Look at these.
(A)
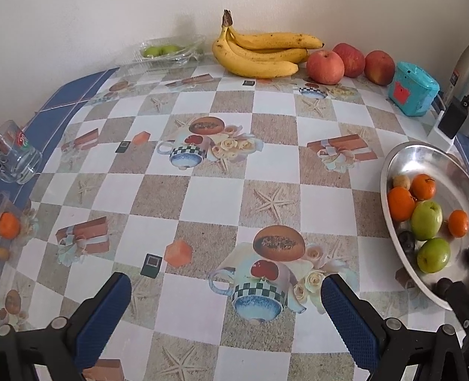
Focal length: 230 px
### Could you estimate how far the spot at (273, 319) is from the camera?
7.3 inches.

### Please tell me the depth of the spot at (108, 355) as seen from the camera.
6.5 inches.

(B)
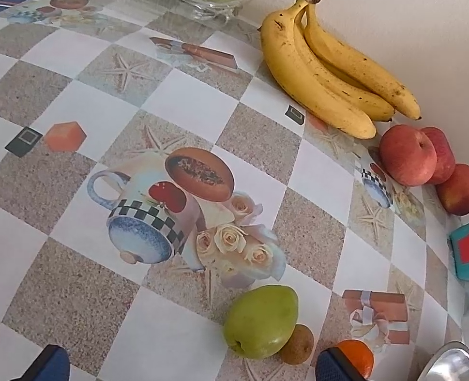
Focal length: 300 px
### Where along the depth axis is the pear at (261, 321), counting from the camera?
5.9 inches.

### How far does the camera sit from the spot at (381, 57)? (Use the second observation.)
14.2 inches.

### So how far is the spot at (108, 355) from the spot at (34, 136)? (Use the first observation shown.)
21.7 inches.

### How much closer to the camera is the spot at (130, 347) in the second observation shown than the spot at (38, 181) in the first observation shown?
6.6 inches.

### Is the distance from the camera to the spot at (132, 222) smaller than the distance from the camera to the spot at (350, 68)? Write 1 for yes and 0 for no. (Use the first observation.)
1

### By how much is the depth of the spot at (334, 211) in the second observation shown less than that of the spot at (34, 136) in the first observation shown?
6.0 inches.

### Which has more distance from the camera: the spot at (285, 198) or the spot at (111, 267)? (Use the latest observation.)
The spot at (285, 198).

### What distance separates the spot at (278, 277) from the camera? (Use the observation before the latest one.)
8.1 inches.

